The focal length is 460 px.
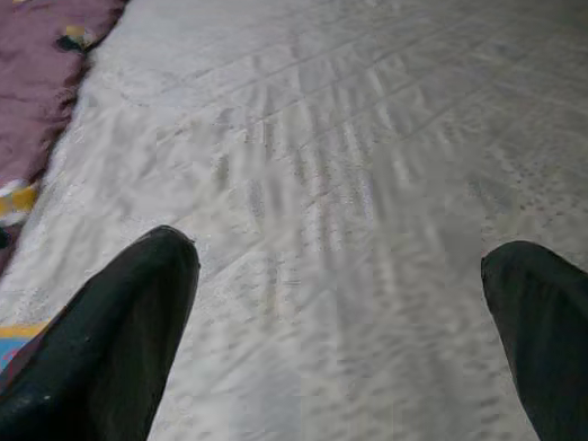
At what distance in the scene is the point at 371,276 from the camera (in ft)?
1.599

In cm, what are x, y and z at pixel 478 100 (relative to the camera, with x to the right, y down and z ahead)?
(31.0, -20.0, 77.4)

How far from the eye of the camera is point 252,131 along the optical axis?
2.266 feet

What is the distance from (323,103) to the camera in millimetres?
755

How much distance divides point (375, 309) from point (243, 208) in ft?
0.679

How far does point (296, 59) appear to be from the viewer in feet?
2.852

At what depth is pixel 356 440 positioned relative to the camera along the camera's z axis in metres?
0.365

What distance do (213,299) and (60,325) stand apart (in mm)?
408

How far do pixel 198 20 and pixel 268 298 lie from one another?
75.7 cm

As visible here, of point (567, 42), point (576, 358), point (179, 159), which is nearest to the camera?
point (576, 358)

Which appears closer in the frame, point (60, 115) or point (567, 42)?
point (60, 115)

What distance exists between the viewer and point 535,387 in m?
0.083

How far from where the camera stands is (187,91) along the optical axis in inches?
30.55

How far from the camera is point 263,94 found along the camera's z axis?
774 millimetres

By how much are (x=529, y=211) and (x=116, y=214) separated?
0.508m

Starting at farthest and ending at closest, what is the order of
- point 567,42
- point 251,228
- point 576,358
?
point 567,42 → point 251,228 → point 576,358

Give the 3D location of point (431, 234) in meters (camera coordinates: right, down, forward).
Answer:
(0.161, 0.016, 0.536)

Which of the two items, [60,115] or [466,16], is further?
[466,16]

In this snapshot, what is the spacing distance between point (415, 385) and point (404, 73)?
60.7 cm

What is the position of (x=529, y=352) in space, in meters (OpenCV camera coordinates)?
(0.044, 0.025, 0.085)

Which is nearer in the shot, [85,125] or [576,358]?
[576,358]

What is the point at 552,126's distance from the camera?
72.0cm

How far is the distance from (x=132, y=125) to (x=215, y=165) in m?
0.169
